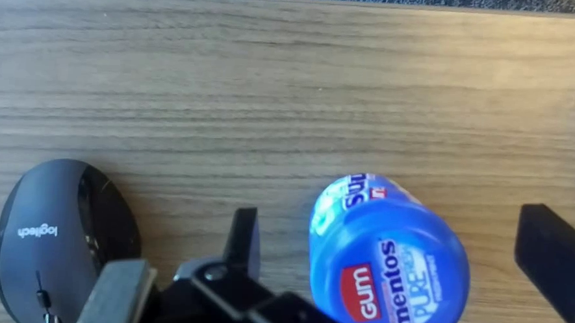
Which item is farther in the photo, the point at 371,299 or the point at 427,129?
the point at 427,129

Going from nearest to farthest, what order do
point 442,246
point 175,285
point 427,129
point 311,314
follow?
point 311,314, point 175,285, point 442,246, point 427,129

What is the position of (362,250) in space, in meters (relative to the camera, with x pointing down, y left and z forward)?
(0.030, -0.025, 0.157)

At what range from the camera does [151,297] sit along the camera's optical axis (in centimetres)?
10.8

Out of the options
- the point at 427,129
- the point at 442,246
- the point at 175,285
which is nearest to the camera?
the point at 175,285

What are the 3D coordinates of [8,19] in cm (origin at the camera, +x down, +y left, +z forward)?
(-7.6, 14.8, 26.1)

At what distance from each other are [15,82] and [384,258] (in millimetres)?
222

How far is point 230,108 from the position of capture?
25.8 cm

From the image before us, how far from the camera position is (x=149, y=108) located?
0.26 meters

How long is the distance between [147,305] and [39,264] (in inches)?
6.19

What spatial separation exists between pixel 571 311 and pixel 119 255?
0.680 feet

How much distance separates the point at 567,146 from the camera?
248mm

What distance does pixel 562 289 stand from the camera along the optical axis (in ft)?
0.43

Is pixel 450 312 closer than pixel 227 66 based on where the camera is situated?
Yes

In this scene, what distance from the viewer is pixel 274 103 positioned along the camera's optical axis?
25.6 centimetres

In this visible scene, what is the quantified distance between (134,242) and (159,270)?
0.070 ft

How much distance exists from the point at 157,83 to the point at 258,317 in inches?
7.65

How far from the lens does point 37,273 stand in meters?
0.23

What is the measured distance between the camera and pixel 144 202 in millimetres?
266

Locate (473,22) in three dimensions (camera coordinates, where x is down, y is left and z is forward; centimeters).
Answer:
(-7.2, -9.7, 24.5)

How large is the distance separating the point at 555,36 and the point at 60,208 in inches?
10.39

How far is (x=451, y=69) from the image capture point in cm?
24.8

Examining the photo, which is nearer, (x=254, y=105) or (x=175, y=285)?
(x=175, y=285)
